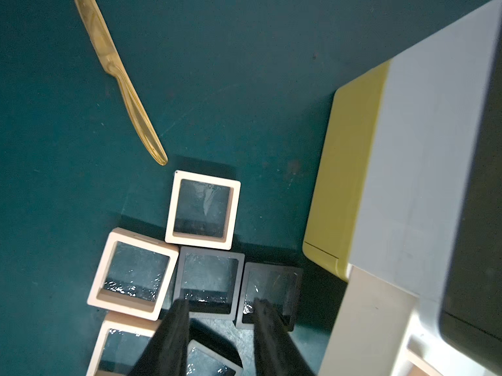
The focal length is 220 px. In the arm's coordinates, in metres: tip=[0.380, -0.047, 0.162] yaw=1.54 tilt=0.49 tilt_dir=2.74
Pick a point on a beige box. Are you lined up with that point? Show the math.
Beige box: at (106, 299)
Where the gripper would land: (198, 241)
Gap right in the picture ≈ -0.089 m
Gap up in the picture ≈ -0.051 m
Picture right, in the arm's axes = (cos(yaw), sin(yaw)) = (cos(1.54), sin(1.54)) = (0.031, 1.000)
Picture up, in the arm's axes = (-sin(yaw), cos(yaw)) = (-1.000, 0.031)
Move = gap right × picture right + gap up × picture up = -0.089 × (0.031, 1.000) + (-0.051) × (-1.000, 0.031) = (0.048, -0.091) m
New position = tip + move = (0.380, -0.047) + (0.048, -0.091) = (0.428, -0.138) m
Distance to move = √(0.048² + (-0.091)²) = 0.103 m
Lined up (within 0.02 m)? 0.103 ≥ 0.02, so no
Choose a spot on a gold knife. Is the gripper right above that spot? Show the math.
Gold knife: at (91, 17)
Where the gripper would land: (198, 241)
Gap right in the picture ≈ -0.100 m
Gap up in the picture ≈ 0.205 m
Picture right, in the arm's axes = (cos(yaw), sin(yaw)) = (cos(1.54), sin(1.54)) = (0.031, 1.000)
Picture up, in the arm's axes = (-sin(yaw), cos(yaw)) = (-1.000, 0.031)
Move = gap right × picture right + gap up × picture up = -0.100 × (0.031, 1.000) + 0.205 × (-1.000, 0.031) = (-0.208, -0.094) m
New position = tip + move = (0.380, -0.047) + (-0.208, -0.094) = (0.172, -0.141) m
Distance to move = √((-0.208)² + (-0.094)²) = 0.228 m
Lined up (within 0.02 m)? 0.228 ≥ 0.02, so no
